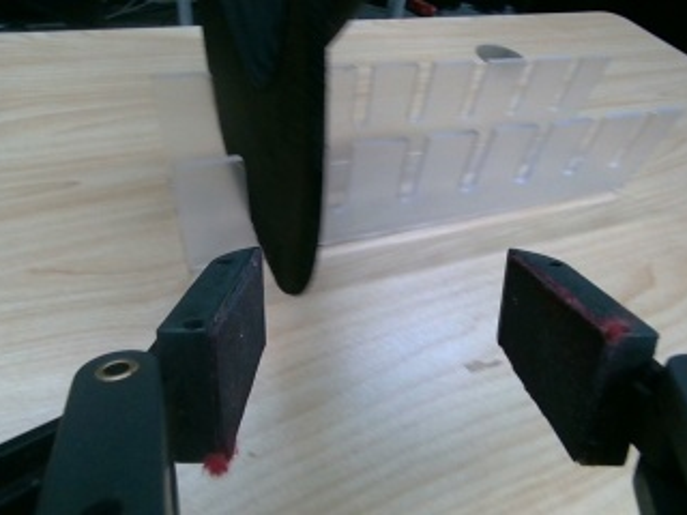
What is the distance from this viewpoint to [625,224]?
305mm

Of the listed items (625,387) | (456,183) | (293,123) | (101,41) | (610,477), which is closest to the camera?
(625,387)

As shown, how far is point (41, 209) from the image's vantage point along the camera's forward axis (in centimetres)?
23.6

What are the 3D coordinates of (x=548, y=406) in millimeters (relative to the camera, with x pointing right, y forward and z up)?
(37, 84, -27)

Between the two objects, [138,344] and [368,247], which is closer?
[138,344]

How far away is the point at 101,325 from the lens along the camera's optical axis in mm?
201

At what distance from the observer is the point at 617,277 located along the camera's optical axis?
0.890ft

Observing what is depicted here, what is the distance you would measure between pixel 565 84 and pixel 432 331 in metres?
0.21

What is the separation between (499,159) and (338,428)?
16.0cm

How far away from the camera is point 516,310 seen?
3.73 inches

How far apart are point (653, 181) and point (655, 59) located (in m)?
0.25

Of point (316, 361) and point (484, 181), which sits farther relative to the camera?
point (484, 181)

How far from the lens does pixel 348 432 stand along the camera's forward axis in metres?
0.19

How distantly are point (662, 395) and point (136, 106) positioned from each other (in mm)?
322

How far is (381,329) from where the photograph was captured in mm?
222

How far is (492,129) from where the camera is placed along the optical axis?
0.23 metres

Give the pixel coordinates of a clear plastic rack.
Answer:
(484, 146)

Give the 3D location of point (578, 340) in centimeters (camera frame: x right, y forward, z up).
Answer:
(3.8, 7.4, -1.3)
